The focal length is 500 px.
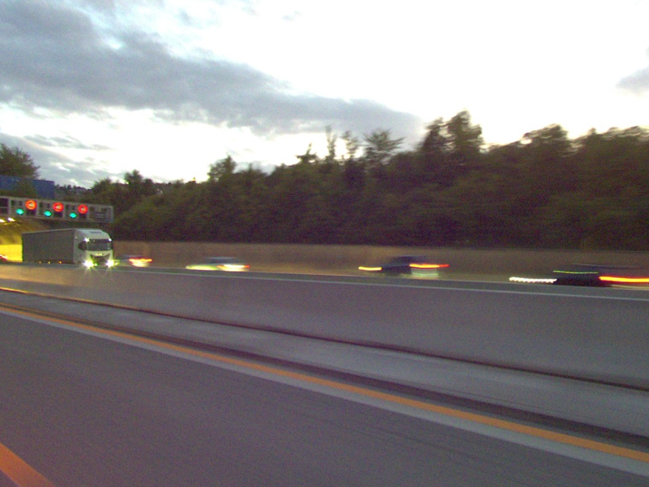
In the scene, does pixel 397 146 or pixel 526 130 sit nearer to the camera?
pixel 526 130

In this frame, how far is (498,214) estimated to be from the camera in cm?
3719

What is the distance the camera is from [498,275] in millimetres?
33822

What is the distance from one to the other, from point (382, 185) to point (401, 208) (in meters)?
8.20

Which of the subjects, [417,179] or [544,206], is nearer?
[544,206]

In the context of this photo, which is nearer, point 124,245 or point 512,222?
point 512,222

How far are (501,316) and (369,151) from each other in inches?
2196

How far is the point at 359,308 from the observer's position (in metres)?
7.08

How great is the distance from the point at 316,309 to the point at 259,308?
4.35 ft

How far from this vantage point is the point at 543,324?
217 inches

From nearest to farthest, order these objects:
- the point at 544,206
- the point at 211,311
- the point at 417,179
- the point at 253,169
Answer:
the point at 211,311 < the point at 544,206 < the point at 417,179 < the point at 253,169

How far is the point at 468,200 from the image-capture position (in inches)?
1554

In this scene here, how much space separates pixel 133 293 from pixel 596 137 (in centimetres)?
3816

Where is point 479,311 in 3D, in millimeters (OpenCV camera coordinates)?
(1836, 780, 5962)

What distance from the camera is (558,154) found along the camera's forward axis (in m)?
36.5

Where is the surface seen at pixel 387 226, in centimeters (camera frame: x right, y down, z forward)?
(554, -142, 4376)

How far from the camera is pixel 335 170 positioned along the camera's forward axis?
50.9m

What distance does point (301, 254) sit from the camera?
46725 mm

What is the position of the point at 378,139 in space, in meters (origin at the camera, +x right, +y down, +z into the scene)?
(6.46, -12.21, 60.28)

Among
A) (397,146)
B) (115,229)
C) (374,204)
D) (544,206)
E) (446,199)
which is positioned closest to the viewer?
(544,206)

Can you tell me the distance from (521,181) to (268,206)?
2739 cm

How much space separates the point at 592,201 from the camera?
33.5 metres

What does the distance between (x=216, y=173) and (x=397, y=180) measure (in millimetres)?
32945
